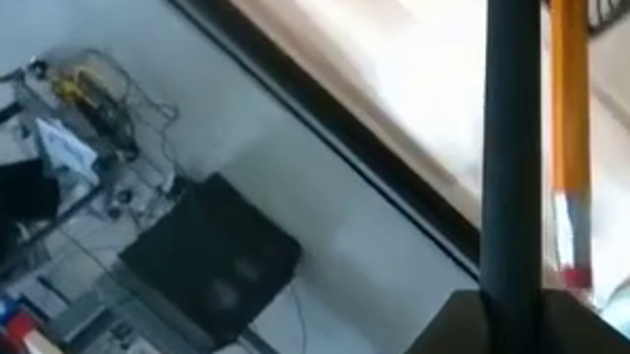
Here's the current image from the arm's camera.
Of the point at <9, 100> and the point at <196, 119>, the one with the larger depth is the point at <9, 100>.
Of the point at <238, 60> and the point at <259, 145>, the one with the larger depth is the point at <259, 145>.
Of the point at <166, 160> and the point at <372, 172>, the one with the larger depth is the point at <166, 160>.
